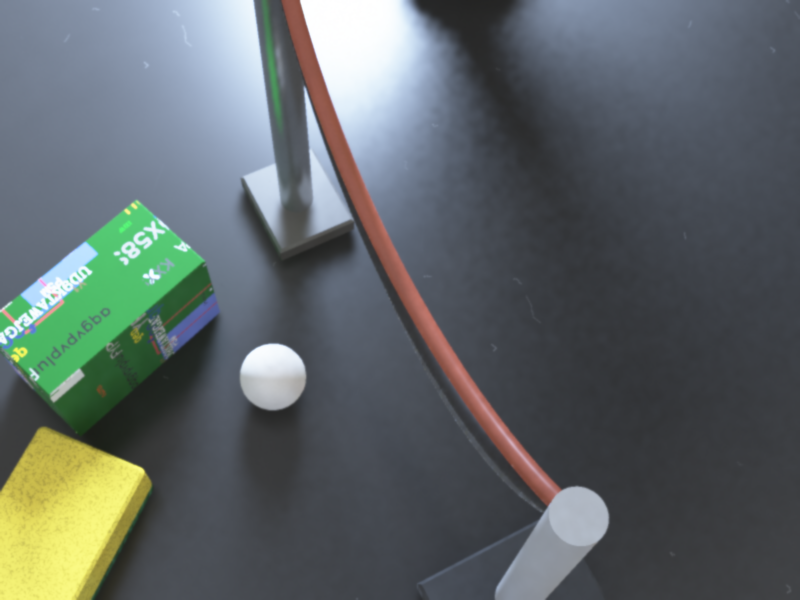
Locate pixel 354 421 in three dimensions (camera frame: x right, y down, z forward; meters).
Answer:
(-0.030, 0.081, 0.697)

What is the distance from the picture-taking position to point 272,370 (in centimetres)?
66.5

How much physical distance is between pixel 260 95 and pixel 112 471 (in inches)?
12.55

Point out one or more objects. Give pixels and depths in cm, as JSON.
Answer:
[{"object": "box", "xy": [107, 316], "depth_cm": 64.0}]

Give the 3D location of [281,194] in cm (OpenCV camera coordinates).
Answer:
(-8.3, -7.4, 73.4)

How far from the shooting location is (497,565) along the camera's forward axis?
645 millimetres

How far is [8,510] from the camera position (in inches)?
24.74

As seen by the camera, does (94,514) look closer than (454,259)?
Yes

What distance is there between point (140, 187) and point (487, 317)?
0.272 metres

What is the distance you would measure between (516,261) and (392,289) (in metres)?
0.191

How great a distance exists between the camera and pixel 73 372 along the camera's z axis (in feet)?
2.047

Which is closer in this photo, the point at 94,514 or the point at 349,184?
the point at 349,184

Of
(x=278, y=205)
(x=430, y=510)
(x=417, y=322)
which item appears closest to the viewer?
(x=417, y=322)

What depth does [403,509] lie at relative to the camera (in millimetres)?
673

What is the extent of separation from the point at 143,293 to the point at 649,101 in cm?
42.0

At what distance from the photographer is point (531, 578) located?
1.734 feet

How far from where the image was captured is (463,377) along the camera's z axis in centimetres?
53.6

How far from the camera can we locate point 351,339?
2.371ft
